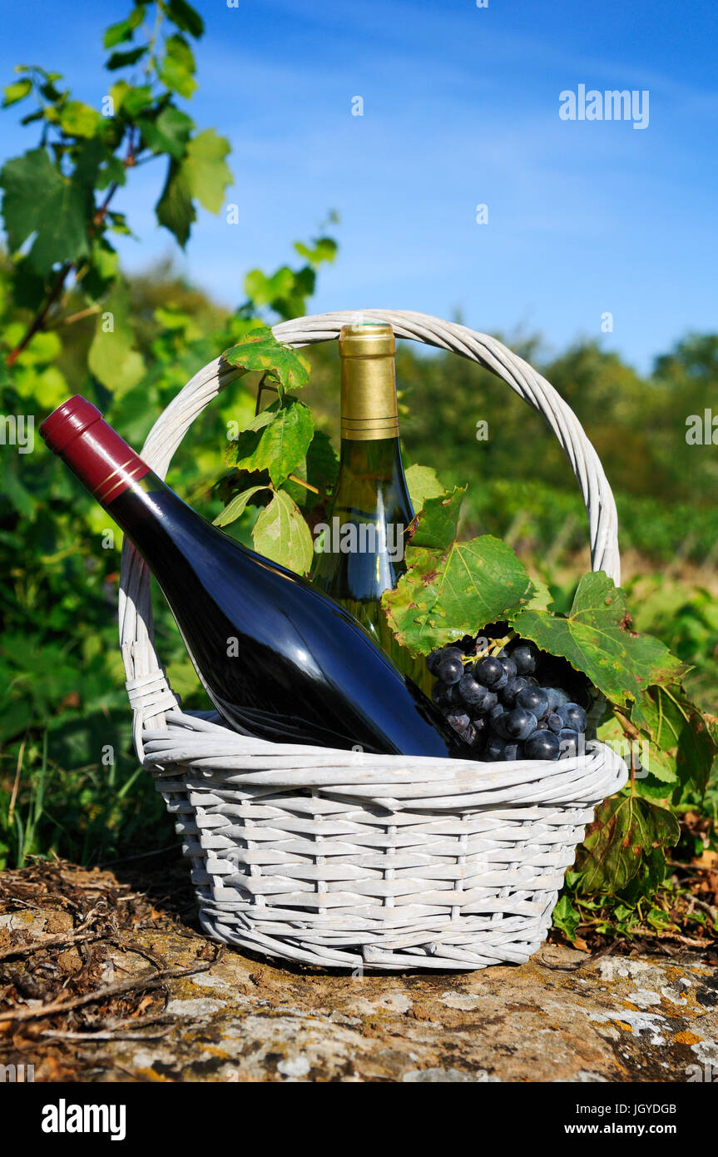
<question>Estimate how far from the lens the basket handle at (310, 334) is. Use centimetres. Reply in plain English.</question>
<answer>About 70.1 cm from the camera.</answer>
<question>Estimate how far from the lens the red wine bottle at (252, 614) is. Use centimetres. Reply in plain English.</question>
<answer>About 68.1 cm from the camera.</answer>
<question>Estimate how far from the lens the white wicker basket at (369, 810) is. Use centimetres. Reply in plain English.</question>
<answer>About 58.9 cm from the camera.</answer>
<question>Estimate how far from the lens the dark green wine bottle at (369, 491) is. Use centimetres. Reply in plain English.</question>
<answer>About 74.5 cm from the camera.</answer>
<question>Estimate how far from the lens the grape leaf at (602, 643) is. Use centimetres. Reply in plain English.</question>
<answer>About 64.8 cm from the camera.</answer>
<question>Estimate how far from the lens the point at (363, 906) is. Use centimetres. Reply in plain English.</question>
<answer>About 60.5 cm from the camera.</answer>
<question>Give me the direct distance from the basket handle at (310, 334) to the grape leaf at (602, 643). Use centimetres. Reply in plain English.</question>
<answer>Just about 25.2 cm.</answer>
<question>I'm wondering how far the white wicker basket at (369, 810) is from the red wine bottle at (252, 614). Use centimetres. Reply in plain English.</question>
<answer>Estimated: 14.9 cm.</answer>
